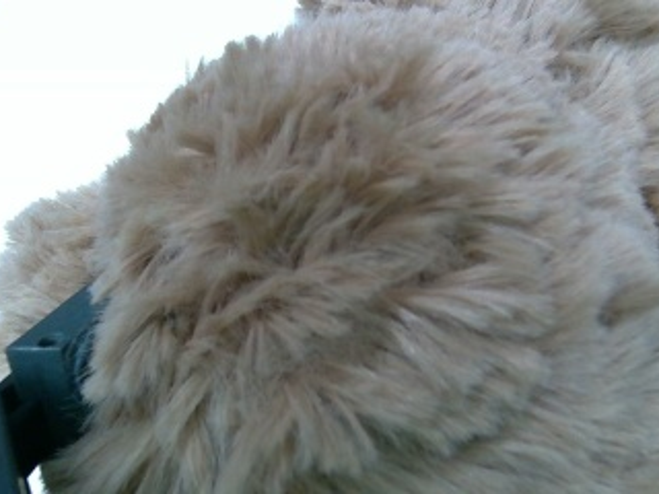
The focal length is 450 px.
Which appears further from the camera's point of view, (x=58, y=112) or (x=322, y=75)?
(x=58, y=112)

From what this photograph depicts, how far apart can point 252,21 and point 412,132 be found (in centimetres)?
21.4

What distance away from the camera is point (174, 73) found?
0.23m

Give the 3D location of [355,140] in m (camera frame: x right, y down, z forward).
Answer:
(0.004, -0.015, 0.062)

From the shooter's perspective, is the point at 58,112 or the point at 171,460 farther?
the point at 58,112

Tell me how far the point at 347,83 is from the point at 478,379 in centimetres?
4.5

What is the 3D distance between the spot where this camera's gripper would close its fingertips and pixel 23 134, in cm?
20.3

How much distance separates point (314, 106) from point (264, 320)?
31 mm

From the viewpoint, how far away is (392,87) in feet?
0.22

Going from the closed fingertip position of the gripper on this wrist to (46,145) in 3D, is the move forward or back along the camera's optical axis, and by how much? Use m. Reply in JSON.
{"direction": "forward", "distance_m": 0.101}

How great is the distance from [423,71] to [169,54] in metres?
0.21

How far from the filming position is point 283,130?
6.4cm

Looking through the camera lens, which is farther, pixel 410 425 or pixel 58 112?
pixel 58 112

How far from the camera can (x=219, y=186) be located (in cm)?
6.3

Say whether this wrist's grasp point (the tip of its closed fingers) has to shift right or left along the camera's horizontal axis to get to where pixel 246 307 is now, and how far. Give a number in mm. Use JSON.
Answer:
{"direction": "left", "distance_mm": 24}

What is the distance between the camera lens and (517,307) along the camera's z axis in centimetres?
5.4

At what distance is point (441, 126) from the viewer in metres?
0.06

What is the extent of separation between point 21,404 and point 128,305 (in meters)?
0.03

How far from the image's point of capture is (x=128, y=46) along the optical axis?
9.58 inches

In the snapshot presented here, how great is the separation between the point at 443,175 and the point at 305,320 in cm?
2.6

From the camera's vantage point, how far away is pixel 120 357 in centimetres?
6.0

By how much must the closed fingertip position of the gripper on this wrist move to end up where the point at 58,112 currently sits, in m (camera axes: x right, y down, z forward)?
(-0.148, -0.074, 0.112)

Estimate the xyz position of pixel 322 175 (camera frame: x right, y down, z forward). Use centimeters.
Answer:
(-0.1, -1.0, 6.0)

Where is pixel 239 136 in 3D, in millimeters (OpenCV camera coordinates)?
(-13, -16, 65)

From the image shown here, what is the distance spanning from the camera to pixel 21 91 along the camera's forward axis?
0.24 metres
